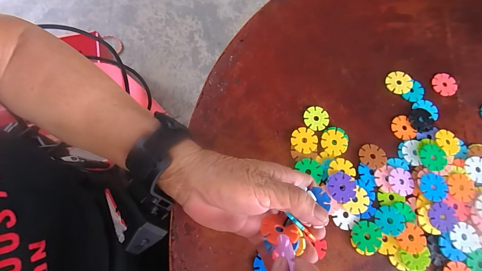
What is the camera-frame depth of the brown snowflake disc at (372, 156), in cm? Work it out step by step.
Opposite edges: (359, 156), (386, 156)
True size across the line of sight ≈ 3.3 cm
Apparent size = 386 − 359 = 27 px
Focal length ≈ 240 px
Distance from the camera = focal length × true size / apparent size = 240 × 3.3 / 27 = 29.3 cm
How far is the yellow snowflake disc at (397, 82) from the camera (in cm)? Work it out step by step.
Opposite edges: (384, 82), (413, 82)
True size across the line of sight ≈ 3.8 cm
Apparent size = 413 − 384 = 29 px
Distance from the camera = focal length × true size / apparent size = 240 × 3.8 / 29 = 31.4 cm
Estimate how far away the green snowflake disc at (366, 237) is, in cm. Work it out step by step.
Opposite edges: (366, 220), (366, 255)
True size across the line of sight ≈ 3.8 cm
Apparent size = 255 − 220 = 35 px
Distance from the camera = focal length × true size / apparent size = 240 × 3.8 / 35 = 26.1 cm
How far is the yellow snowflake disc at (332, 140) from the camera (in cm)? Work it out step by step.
Opposite edges: (334, 127), (334, 157)
True size across the line of sight ≈ 3.7 cm
Apparent size = 157 − 127 = 30 px
Distance from the camera = focal length × true size / apparent size = 240 × 3.7 / 30 = 29.6 cm
